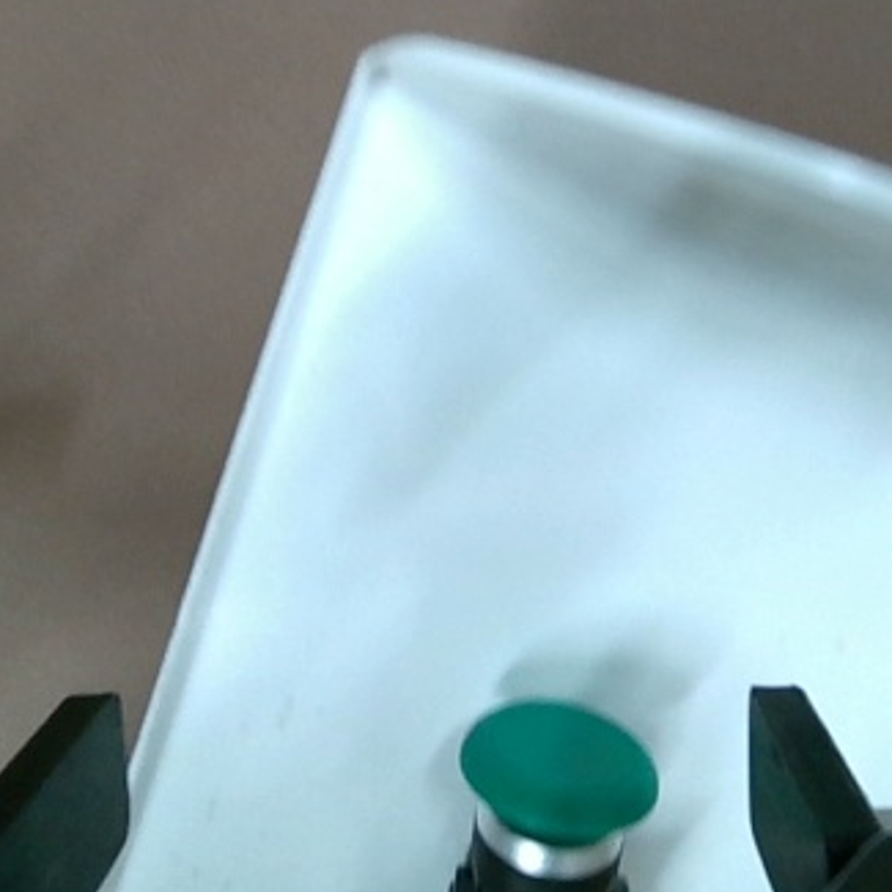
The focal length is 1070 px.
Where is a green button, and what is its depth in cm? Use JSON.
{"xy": [558, 769], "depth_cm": 19.8}
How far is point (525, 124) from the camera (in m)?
0.208
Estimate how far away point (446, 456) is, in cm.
21.2
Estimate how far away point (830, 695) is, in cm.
22.3
